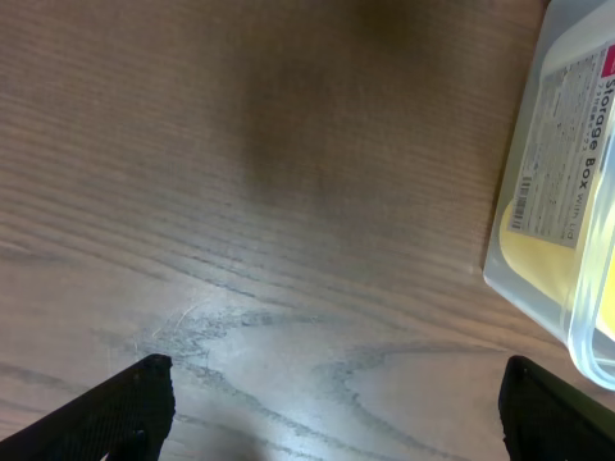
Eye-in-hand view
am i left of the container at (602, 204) Yes.
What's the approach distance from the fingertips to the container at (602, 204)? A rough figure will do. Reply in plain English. Projected onto the approach axis, the distance from the fingertips to the container at (602, 204) comes to 6 centimeters.
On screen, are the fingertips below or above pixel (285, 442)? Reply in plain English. The fingertips appear above pixel (285, 442) in the frame.
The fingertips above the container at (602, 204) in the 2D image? No.
